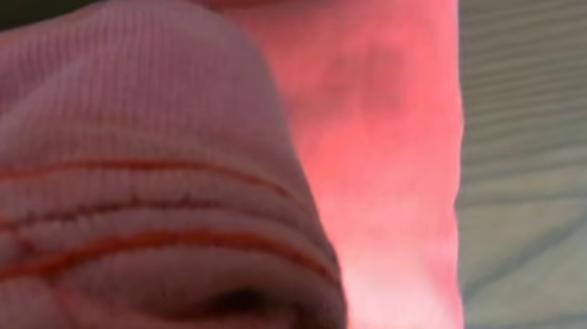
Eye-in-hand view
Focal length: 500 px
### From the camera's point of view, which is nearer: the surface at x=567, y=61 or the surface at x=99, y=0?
The surface at x=99, y=0

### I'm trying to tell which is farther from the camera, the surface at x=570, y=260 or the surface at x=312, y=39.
The surface at x=570, y=260

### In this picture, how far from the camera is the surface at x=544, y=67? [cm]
22.5 cm

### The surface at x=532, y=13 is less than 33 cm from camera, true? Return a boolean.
True

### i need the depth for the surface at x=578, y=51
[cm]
22.8 cm

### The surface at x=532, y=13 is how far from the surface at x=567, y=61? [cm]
2.7 cm

